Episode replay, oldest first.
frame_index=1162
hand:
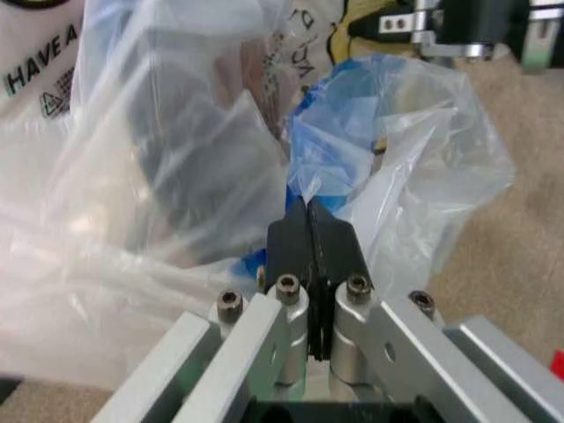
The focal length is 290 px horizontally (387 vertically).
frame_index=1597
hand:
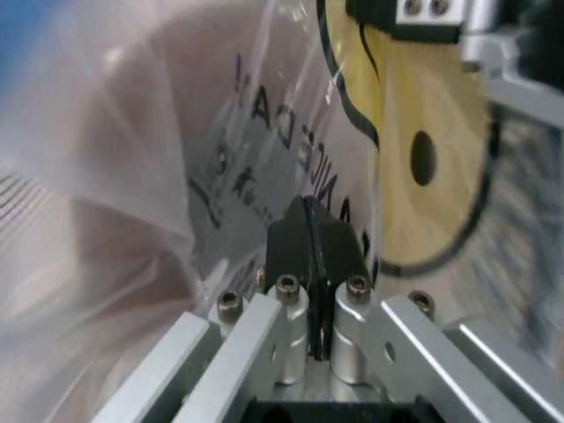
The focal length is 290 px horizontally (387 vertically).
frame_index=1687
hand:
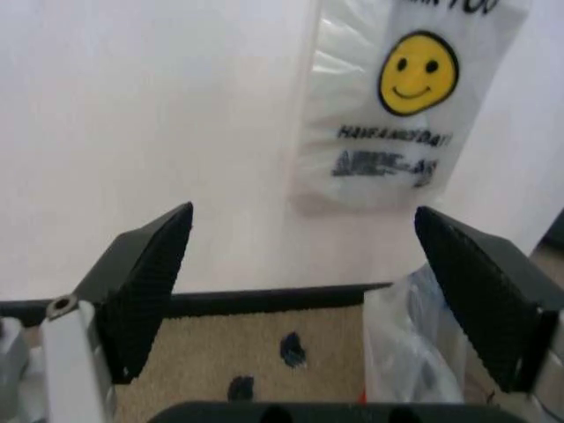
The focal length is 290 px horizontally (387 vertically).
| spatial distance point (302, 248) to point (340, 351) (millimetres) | 189 |
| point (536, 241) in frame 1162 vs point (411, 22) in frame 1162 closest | point (411, 22) in frame 1162 |
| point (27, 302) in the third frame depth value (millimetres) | 503 |
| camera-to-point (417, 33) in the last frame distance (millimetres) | 375 |
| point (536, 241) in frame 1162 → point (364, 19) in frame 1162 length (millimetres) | 581 |
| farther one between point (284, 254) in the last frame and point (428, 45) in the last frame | point (284, 254) in the last frame |
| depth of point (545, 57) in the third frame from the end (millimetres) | 177 |
